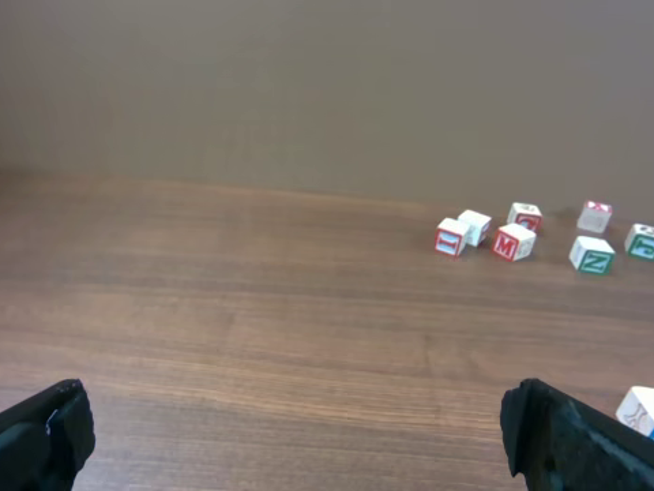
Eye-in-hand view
1. Tell me if the surface at (x=74, y=173) is nearer to the camera than 1000 mm.
Yes.
2. The surface at (x=142, y=329) and the surface at (x=424, y=313): how much farther off is the second one in millimeters?
The front-to-back separation from the surface at (x=142, y=329) back to the surface at (x=424, y=313) is 54 mm.
3. I'm wondering how far the surface at (x=74, y=173) is from the surface at (x=364, y=85). (Unit: millimeters)
The straight-line distance between the surface at (x=364, y=85) and the surface at (x=74, y=173) is 423 mm.
4. the depth at the surface at (x=455, y=160) in millimeters?
In camera coordinates, the surface at (x=455, y=160) has a depth of 597 mm.
5. Depth comparison between the surface at (x=364, y=85) and the surface at (x=329, y=313): which is farther?
Of the surface at (x=364, y=85) and the surface at (x=329, y=313), the one farther from the camera is the surface at (x=364, y=85).
6. how about the surface at (x=500, y=345), is it farther than 800 mm from the camera
No.
7. Estimate the true distance between the surface at (x=142, y=329) and the surface at (x=424, y=313). (Unit: millimeters)
The distance of the surface at (x=142, y=329) from the surface at (x=424, y=313) is about 245 mm.
